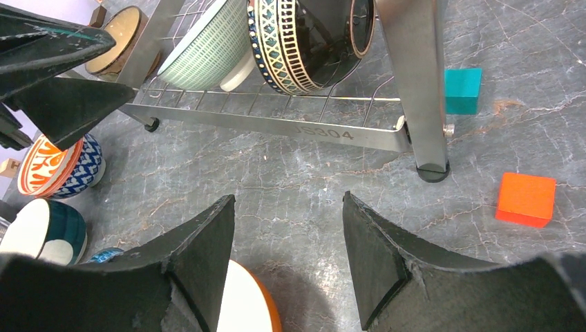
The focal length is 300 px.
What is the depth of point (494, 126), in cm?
22.0
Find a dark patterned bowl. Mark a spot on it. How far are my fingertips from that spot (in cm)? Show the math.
Where the fingertips would meet: pixel (288, 200), depth ≈ 15.0 cm
Dark patterned bowl: pixel (310, 34), depth ≈ 18.8 cm
Forward = object depth − fingertip depth = 18.8 − 15.0 = 3.8 cm
Right of the fingertips ≈ 1.4 cm
Down from the fingertips ≈ -10.1 cm
Total distance = √(forward² + right² + down²) = √(3.8² + 1.4² + (-10.1)²) = 10.9 cm
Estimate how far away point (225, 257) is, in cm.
12.5
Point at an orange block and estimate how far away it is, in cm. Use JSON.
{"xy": [528, 190], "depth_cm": 17.6}
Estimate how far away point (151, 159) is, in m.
0.41
